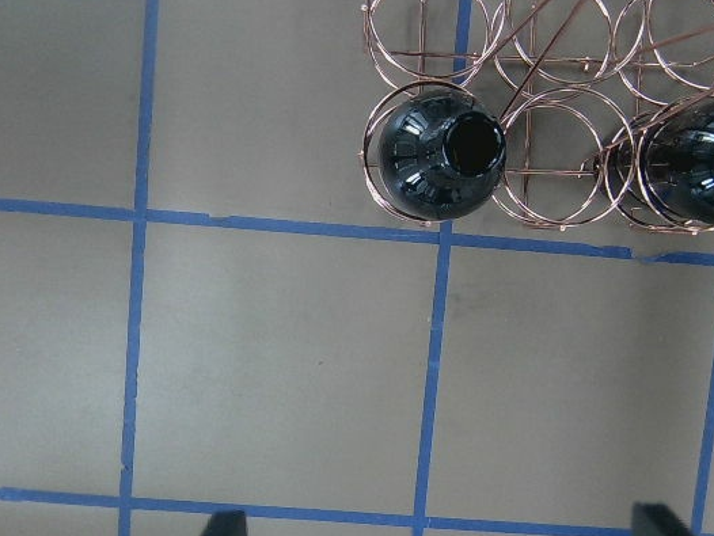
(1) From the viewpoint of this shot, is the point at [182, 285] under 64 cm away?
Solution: Yes
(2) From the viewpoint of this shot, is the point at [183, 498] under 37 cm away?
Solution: No
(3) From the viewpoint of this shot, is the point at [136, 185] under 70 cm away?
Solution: Yes
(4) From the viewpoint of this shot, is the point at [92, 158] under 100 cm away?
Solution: Yes
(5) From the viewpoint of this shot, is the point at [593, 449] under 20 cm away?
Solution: No
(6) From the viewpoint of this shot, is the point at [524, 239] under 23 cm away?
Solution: No
